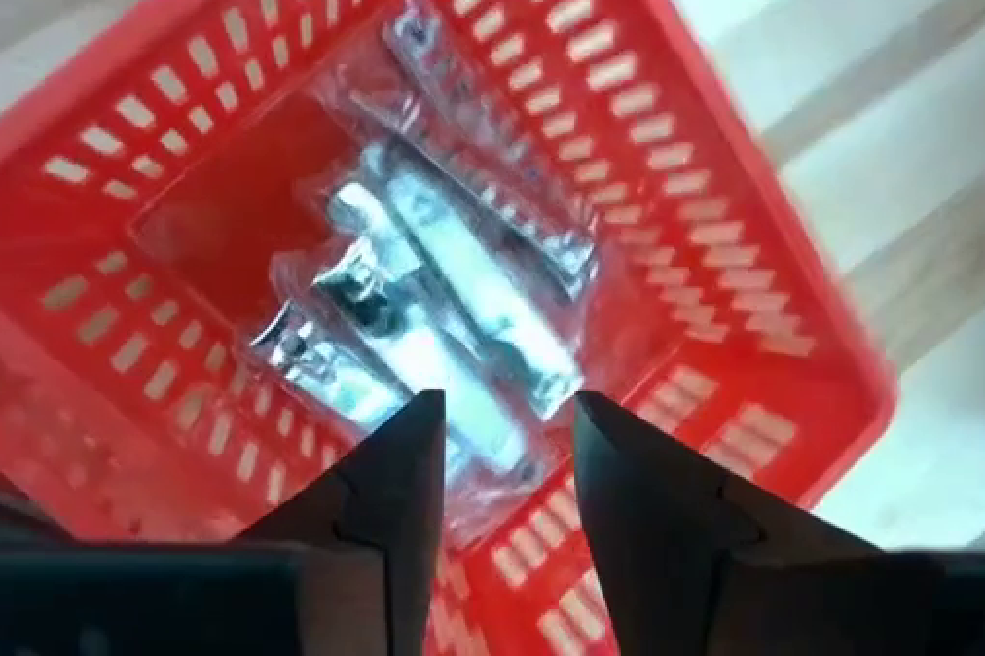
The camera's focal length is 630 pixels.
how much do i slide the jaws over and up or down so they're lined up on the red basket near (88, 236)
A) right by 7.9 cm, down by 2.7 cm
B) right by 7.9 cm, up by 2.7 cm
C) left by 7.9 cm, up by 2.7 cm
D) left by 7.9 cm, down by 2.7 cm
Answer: C
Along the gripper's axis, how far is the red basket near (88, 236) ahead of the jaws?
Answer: 2.0 cm
